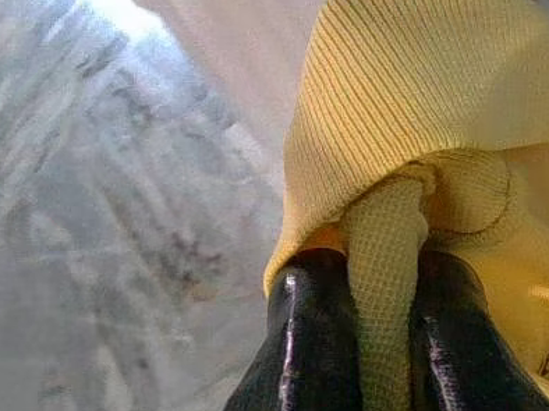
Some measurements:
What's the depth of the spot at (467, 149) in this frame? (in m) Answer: 0.081
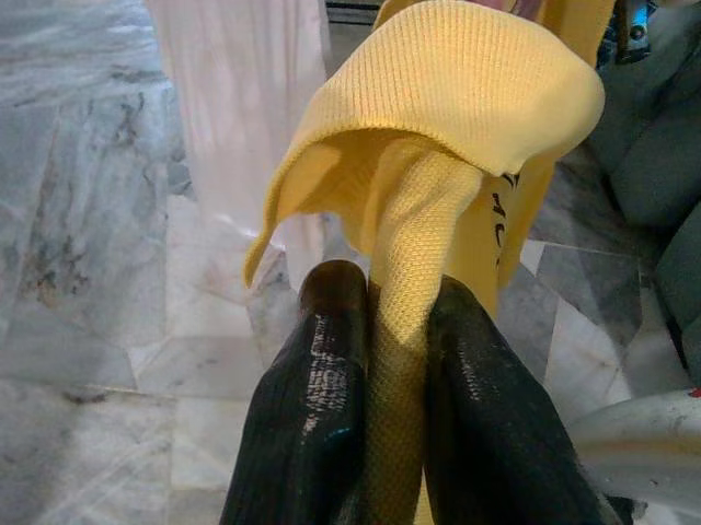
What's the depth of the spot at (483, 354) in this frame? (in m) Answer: 0.065
